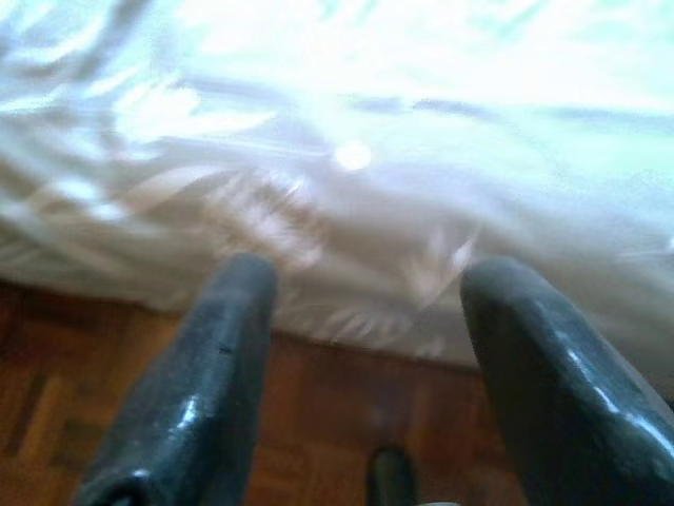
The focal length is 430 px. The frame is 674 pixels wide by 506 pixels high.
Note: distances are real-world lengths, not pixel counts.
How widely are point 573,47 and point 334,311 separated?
27.6 cm

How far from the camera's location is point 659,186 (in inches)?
10.95

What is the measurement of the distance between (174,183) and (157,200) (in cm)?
1.8

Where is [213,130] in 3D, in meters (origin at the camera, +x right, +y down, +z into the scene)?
(-0.088, -0.086, 0.298)

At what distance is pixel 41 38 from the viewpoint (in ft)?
1.026

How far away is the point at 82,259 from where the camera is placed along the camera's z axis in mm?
331

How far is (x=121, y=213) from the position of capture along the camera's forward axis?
0.998 ft

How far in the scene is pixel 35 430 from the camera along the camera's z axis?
698mm

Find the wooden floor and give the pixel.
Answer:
(317, 412)

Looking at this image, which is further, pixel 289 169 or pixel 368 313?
pixel 368 313

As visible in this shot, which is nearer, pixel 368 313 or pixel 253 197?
pixel 253 197

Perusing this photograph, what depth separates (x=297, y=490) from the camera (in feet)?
2.098

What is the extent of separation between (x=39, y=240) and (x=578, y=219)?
0.390 m

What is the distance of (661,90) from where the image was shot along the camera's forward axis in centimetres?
29.9

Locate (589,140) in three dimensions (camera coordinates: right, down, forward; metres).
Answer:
(0.174, -0.077, 0.288)

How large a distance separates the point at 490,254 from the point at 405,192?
70 mm

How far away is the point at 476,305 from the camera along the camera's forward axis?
0.096m
